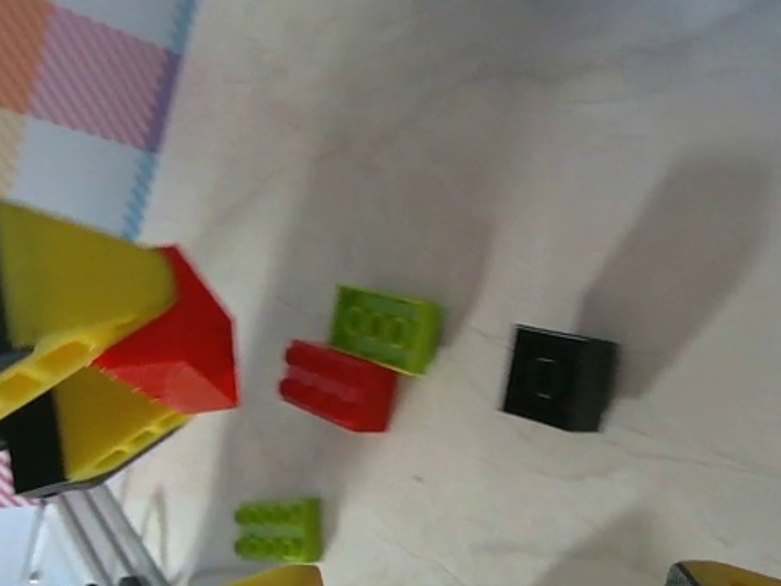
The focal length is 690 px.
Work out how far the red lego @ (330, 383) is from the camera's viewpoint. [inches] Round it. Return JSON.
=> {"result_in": 13}
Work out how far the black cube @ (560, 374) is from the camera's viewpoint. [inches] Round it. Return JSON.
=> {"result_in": 9}
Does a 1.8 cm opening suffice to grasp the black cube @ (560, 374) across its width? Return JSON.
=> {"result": false}
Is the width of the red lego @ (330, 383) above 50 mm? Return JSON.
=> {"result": false}
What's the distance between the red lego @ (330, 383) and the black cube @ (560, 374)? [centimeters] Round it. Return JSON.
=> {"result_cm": 13}
